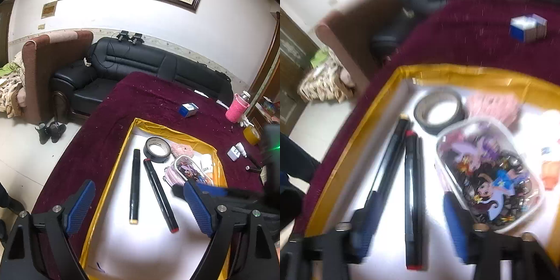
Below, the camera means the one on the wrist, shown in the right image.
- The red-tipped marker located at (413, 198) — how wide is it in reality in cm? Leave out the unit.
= 1.9
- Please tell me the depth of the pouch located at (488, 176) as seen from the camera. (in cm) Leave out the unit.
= 11.1
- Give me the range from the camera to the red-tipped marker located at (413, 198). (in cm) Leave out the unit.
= 15.2
